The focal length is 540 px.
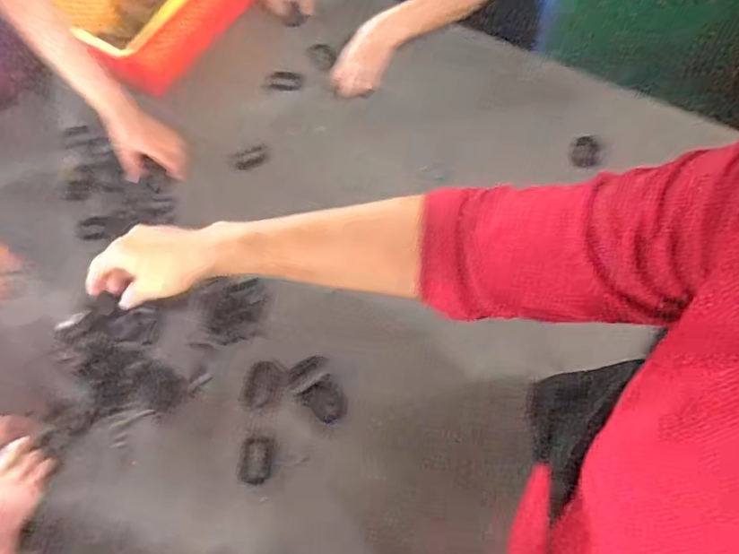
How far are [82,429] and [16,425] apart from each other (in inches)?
3.18

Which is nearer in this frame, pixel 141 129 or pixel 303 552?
pixel 303 552

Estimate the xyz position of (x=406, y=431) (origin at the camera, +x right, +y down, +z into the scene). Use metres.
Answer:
(0.049, 0.205, 0.721)

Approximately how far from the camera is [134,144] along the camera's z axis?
2.971ft

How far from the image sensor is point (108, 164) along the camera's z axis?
0.958 m

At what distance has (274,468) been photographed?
0.732m

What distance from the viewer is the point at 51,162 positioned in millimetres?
1006

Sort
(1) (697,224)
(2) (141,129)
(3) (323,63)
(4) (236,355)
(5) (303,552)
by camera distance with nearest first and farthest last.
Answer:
(1) (697,224)
(5) (303,552)
(4) (236,355)
(2) (141,129)
(3) (323,63)

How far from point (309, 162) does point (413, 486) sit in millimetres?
538

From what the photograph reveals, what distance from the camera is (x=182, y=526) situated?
2.265ft

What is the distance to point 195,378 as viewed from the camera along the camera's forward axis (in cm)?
78.1

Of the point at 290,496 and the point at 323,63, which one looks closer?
the point at 290,496

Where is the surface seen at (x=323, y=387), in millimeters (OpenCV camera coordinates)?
(-64, 154, 757)

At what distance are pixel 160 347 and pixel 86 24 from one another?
0.718 meters

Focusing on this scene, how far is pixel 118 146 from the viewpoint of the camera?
3.038ft

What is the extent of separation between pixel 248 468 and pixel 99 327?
1.103 feet

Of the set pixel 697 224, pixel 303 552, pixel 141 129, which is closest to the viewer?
pixel 697 224

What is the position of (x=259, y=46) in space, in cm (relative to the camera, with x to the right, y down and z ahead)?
(-20.4, -42.9, 100.9)

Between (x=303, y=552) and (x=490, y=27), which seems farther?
(x=490, y=27)

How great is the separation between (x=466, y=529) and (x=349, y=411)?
0.681ft

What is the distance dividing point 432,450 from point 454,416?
0.171 feet

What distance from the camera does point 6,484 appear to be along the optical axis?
0.635m

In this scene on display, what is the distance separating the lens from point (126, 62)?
3.005 ft
